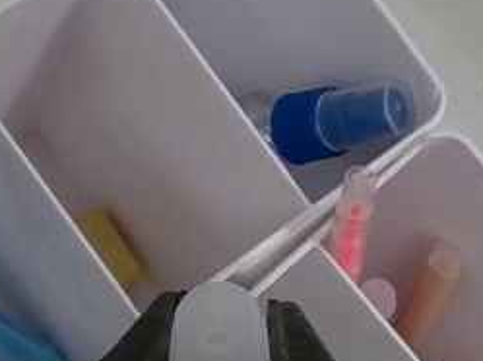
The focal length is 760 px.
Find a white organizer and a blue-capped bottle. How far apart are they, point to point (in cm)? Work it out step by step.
White organizer: pixel (92, 94), depth ≈ 25.1 cm
Blue-capped bottle: pixel (317, 123), depth ≈ 22.9 cm
Difference in the image plane ≈ 7.4 cm
Depth difference = 25.1 - 22.9 = 2.2 cm
Distance = √(difference in the image plane² + depth difference²) = √(7.4² + 2.2²) = 7.7 cm
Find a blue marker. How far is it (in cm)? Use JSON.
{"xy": [22, 354], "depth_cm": 24.6}
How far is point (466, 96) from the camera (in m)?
0.429
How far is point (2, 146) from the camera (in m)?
0.201
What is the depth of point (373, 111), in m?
0.217
